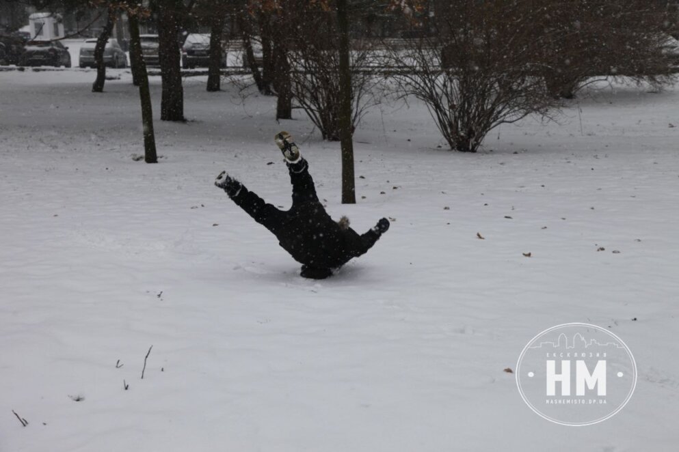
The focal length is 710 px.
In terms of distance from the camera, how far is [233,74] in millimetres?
18469

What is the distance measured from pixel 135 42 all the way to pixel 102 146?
3.22 meters

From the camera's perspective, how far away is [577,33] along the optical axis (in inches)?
680

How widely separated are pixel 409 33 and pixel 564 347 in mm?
12511

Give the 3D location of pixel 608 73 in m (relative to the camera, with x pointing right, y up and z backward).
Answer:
(8.88, 5.04, -23.31)

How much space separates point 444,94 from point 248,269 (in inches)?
401

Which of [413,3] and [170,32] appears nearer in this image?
[413,3]

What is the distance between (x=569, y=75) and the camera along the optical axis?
1819 cm

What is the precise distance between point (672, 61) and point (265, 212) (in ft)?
74.2

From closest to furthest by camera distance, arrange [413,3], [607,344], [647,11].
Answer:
[607,344] < [413,3] < [647,11]

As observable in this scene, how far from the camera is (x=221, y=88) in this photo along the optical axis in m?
28.3

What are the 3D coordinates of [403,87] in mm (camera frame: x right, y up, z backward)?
(1467, 3195, -16312)

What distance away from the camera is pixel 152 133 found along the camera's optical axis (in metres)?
13.6

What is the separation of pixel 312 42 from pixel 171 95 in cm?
543

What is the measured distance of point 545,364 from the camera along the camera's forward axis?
4676mm

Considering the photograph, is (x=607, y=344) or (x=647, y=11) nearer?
(x=607, y=344)

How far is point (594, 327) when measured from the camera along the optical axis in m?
5.31

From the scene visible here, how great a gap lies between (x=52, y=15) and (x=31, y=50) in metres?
18.9

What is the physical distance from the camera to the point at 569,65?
18.0m

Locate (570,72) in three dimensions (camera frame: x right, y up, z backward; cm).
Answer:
(587, 390, -1795)

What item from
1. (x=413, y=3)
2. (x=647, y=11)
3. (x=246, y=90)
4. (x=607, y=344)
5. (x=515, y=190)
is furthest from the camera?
(x=246, y=90)

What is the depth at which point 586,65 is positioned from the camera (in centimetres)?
1998

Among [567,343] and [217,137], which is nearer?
[567,343]
